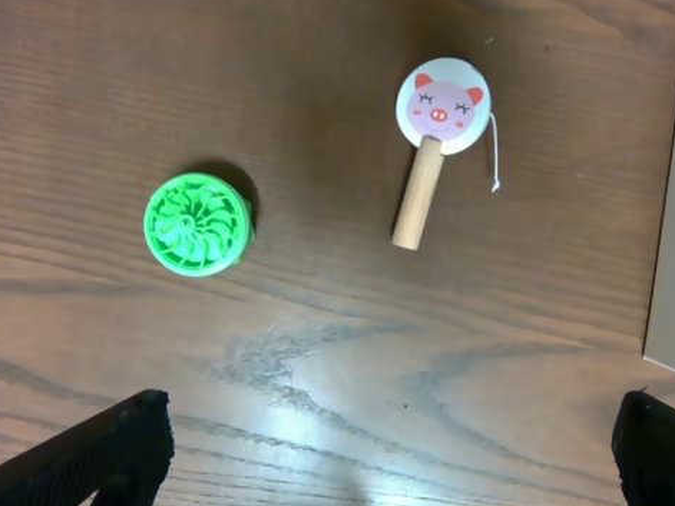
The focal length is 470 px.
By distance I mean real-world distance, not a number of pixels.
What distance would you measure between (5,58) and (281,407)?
0.788ft

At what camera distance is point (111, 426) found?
0.081 meters

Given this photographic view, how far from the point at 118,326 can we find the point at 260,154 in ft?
0.403

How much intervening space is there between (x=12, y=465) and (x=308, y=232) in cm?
20.0

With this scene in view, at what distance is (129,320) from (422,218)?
170 millimetres

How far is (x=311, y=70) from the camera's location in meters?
0.259

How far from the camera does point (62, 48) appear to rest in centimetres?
26.4

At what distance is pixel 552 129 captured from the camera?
0.833 ft

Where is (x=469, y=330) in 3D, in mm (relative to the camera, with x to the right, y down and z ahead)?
(76, 44, 261)

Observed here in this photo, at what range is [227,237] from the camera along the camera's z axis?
239mm

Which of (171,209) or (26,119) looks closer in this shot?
(171,209)

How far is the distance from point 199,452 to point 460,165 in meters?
0.218

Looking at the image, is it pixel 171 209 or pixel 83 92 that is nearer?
pixel 171 209

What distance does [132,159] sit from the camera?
0.870ft

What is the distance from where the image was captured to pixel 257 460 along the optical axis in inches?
10.59

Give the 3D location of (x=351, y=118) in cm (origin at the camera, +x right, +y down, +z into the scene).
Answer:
(0.9, -7.5, 25.9)

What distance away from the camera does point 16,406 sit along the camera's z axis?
0.898 ft

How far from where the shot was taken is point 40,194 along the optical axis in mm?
268

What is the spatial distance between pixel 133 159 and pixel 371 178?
0.426 ft

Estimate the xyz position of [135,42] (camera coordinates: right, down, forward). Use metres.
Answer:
(-0.108, -0.114, 0.262)
